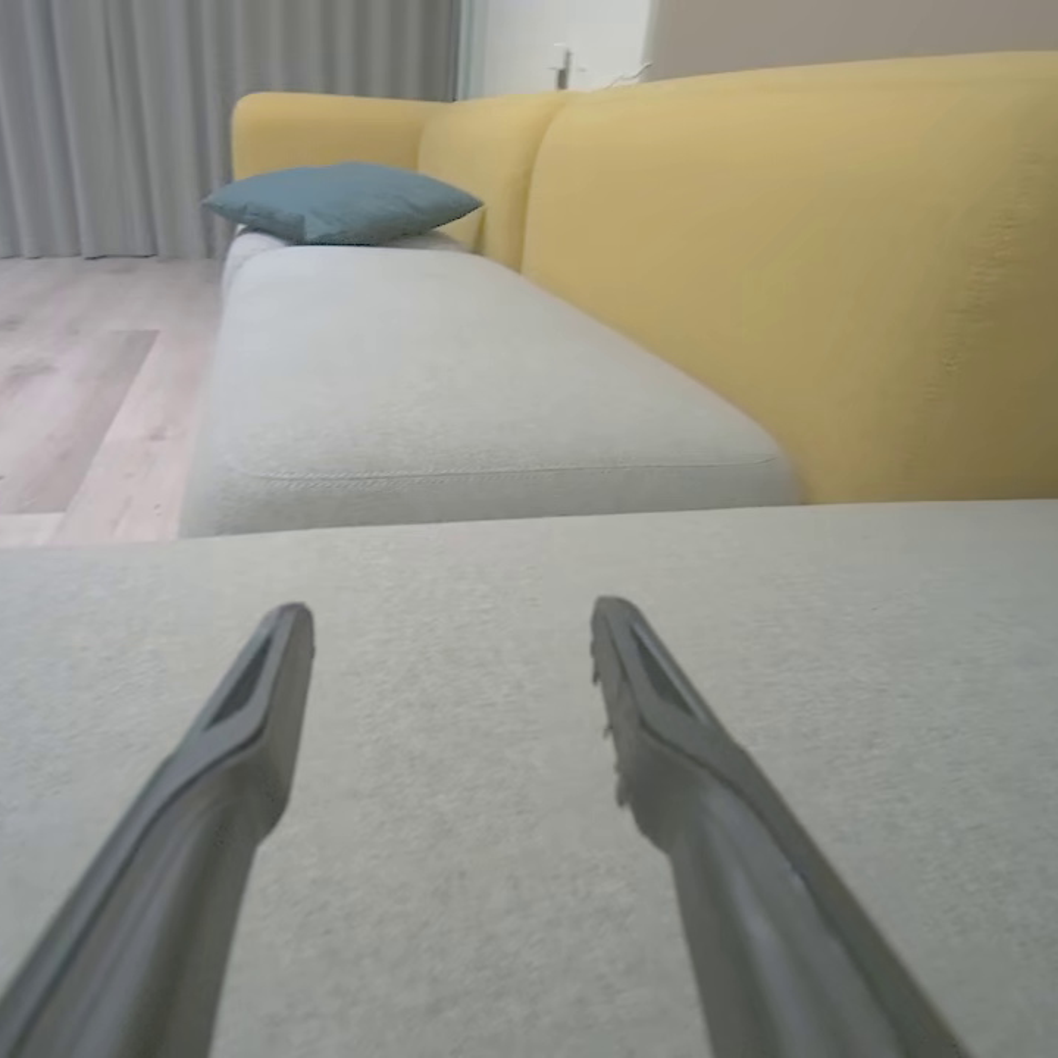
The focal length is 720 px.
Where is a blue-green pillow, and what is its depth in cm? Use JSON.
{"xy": [353, 203], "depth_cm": 153.2}
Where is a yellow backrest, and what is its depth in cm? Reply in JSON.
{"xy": [914, 244], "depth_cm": 58.7}
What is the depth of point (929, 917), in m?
0.206
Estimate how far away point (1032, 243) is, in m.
0.533
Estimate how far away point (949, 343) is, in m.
0.579
